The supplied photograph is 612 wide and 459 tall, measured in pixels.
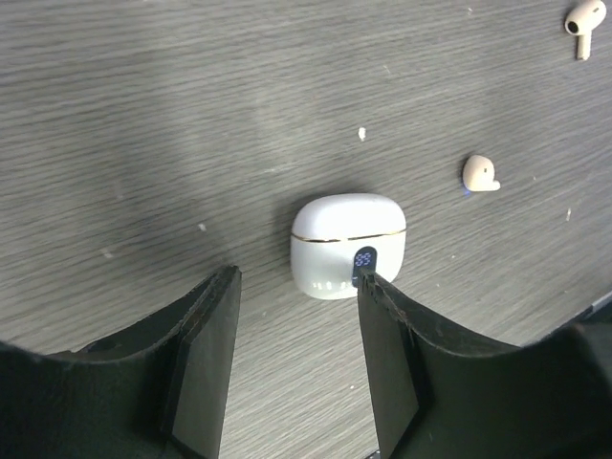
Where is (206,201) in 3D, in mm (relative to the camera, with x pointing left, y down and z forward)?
(39, -12, 143)

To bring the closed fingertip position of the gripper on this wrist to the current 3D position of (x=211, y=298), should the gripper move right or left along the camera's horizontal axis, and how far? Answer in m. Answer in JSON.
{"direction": "left", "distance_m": 0.024}

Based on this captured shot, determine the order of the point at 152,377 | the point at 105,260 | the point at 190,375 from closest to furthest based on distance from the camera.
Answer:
the point at 152,377 → the point at 190,375 → the point at 105,260

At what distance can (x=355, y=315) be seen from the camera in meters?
0.193

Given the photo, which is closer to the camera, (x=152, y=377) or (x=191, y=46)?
(x=152, y=377)

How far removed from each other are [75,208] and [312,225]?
0.271 ft

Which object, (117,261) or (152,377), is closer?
(152,377)

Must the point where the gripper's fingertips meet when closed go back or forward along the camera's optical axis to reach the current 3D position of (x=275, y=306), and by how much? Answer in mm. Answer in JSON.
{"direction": "forward", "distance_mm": 20}

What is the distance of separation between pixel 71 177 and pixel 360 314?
11.0 cm

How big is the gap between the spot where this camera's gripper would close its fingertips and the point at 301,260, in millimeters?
7

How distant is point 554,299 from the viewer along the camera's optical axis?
0.921 feet

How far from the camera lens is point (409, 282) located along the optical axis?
205 millimetres

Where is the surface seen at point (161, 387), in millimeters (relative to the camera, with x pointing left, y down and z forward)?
(26, 28, 68)

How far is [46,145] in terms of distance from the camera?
0.116 m

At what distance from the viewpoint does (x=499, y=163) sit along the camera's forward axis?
21.4cm

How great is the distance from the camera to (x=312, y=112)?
0.154 meters

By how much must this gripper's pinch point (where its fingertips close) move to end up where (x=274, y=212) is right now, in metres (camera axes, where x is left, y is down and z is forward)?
(0.010, -0.026, 0.009)

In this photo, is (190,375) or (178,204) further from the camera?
(178,204)

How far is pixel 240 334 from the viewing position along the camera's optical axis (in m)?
0.165

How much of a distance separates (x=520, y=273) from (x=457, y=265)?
0.212 ft

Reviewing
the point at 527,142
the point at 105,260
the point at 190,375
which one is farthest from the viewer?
the point at 527,142

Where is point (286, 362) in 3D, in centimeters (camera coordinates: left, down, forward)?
(1.0, 6.3, 18.1)

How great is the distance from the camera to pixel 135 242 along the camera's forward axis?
13.6 cm

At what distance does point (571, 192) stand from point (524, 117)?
0.080 meters

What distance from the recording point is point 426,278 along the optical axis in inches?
8.26

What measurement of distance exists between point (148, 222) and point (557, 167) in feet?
0.808

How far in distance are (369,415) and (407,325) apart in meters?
0.158
